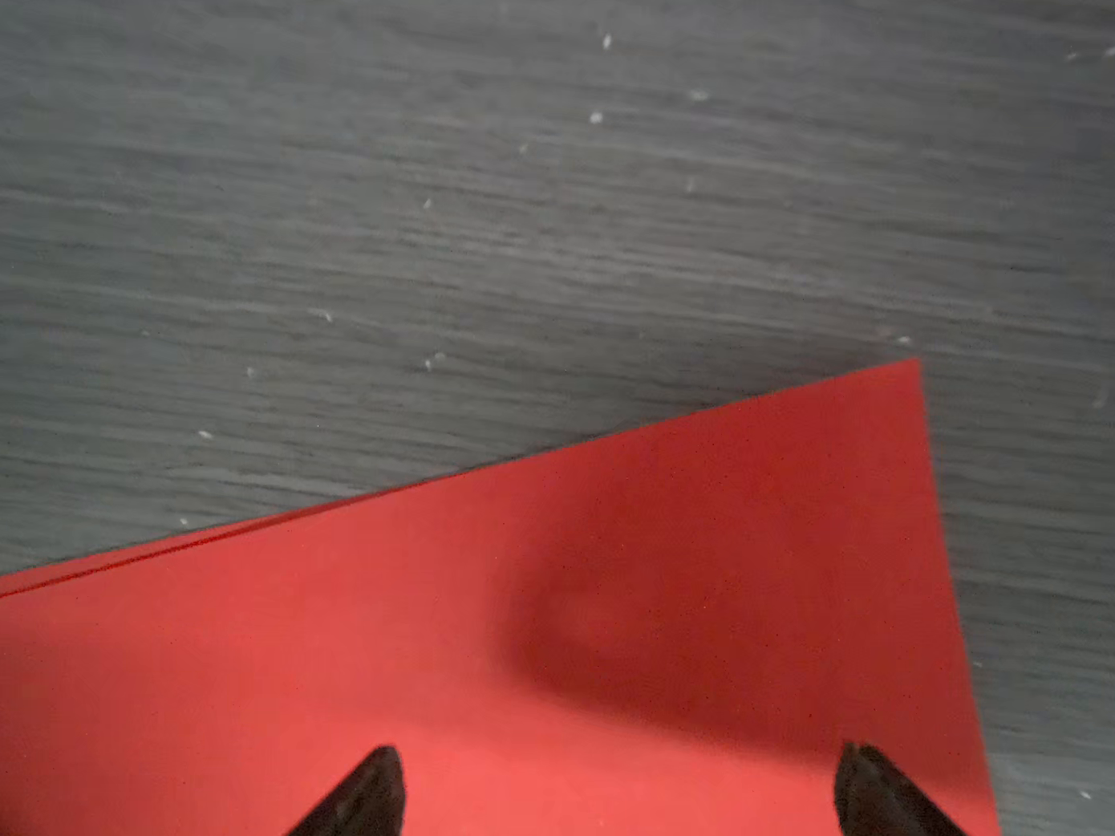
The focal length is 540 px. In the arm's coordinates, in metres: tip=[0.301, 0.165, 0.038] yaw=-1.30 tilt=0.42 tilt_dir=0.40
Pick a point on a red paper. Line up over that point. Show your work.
Red paper: pixel (619, 626)
Spot straight below the gripper: (648, 698)
Error right in the picture ≈ -0.006 m
Error up in the picture ≈ 0.016 m
Picture right, in the arm's axes = (cos(yaw), sin(yaw)) = (cos(-1.30), sin(-1.30)) = (0.267, -0.964)
Picture up, in the arm's axes = (-sin(yaw), cos(yaw)) = (0.964, 0.267)
Move = error right × picture right + error up × picture up = -0.006 × (0.267, -0.964) + 0.016 × (0.964, 0.267) = (0.014, 0.010) m
Target = tip + move = (0.301, 0.165) + (0.014, 0.010) = (0.315, 0.175) m
Length of the move = √(0.014² + 0.010²) = 0.017 m
Lined up already (within 0.02 m)? 0.017 < 0.02, so yes
